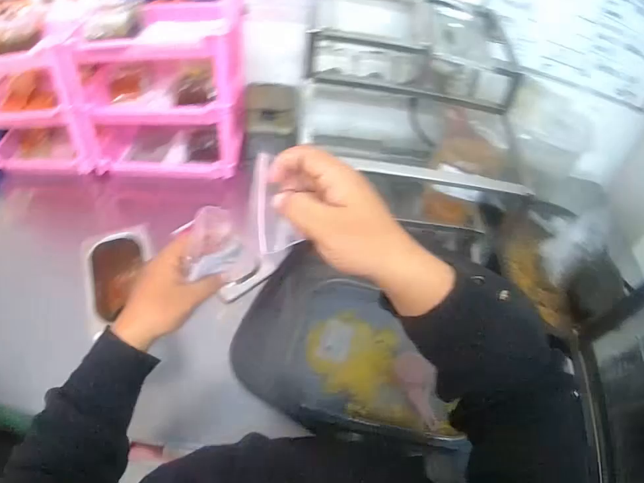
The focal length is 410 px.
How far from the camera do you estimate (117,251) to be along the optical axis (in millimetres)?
586

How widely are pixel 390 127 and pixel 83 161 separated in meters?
0.674

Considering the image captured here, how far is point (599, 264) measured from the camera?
0.713m

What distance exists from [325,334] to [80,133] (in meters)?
0.611

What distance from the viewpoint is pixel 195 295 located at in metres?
0.368

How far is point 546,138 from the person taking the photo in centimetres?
66.1

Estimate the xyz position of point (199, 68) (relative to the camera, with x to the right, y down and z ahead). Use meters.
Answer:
(-0.236, -0.350, 0.736)

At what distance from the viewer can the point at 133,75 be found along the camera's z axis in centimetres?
74.1

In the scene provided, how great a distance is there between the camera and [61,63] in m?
0.565

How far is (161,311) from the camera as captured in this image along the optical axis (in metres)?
0.348

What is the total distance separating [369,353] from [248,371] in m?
0.178

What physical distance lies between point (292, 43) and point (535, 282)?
65.5 centimetres

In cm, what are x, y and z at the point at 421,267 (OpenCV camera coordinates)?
(7.1, 1.8, 28.1)

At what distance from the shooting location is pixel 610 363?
0.486 meters

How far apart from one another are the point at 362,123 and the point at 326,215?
2.186ft

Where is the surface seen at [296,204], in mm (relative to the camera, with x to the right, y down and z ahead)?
(-16, -24, 263)

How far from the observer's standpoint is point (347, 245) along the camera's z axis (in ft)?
0.869
